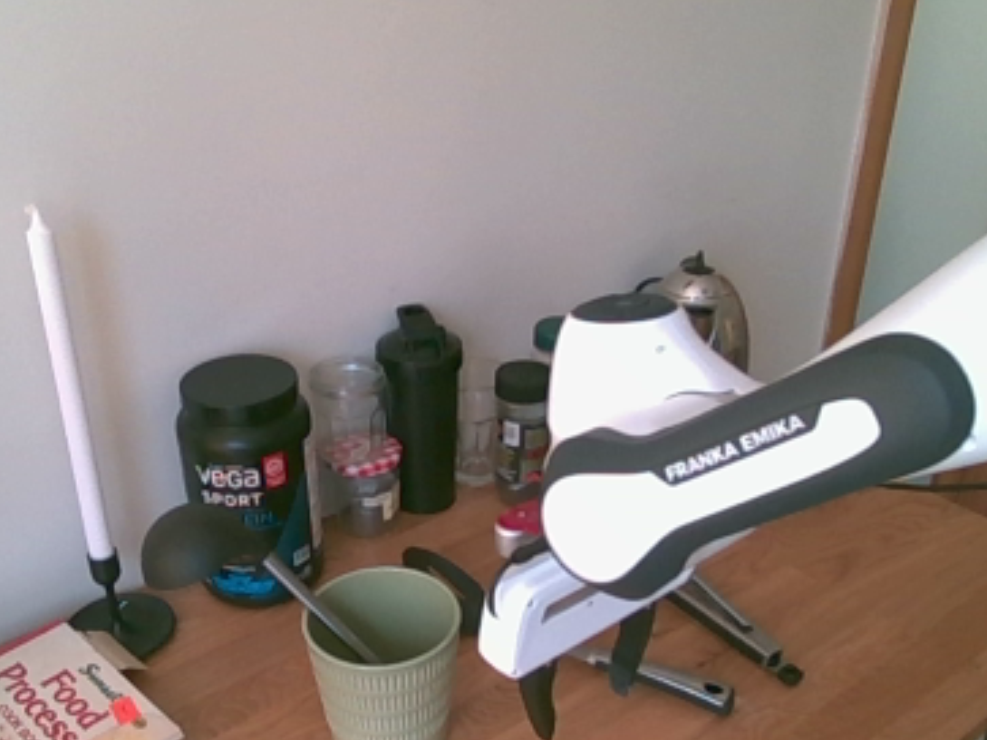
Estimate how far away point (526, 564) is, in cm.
73.6
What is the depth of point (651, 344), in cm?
66.2
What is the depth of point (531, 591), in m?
0.728
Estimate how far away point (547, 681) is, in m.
0.797
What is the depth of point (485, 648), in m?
0.762
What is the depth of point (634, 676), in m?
0.872
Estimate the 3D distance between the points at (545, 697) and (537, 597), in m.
0.110
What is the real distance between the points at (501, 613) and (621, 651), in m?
0.173
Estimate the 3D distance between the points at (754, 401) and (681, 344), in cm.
15.2
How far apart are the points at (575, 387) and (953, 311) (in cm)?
26.1
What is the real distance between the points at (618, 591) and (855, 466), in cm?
16.2
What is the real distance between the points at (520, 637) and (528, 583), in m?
0.040
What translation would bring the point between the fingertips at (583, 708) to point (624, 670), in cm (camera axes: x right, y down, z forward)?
3.4, -2.9, 0.7
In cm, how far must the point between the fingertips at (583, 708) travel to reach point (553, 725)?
4.8
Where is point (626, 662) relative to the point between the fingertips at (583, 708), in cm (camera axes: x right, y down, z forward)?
3.5, -3.7, 0.1
